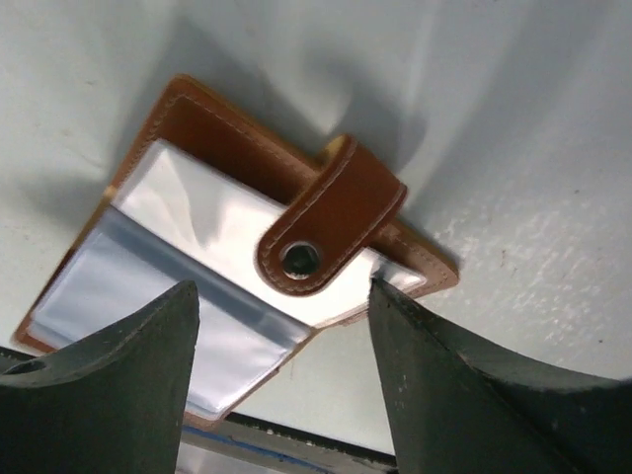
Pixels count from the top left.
What distance separates the surface at column 306, row 238 from the camera, in centimetres?
Answer: In this image, the depth of the surface at column 306, row 238 is roughly 10.3 centimetres.
What distance separates the surface at column 396, row 244 from the camera, in centimetres?
Answer: In this image, the depth of the surface at column 396, row 244 is roughly 13.0 centimetres.
What distance separates the surface at column 221, row 450 from the camera, in centimetres?
Answer: In this image, the depth of the surface at column 221, row 450 is roughly 41.4 centimetres.
What distance separates the surface at column 99, row 98 from the camera, in centimetres?
Answer: In this image, the depth of the surface at column 99, row 98 is roughly 11.5 centimetres.
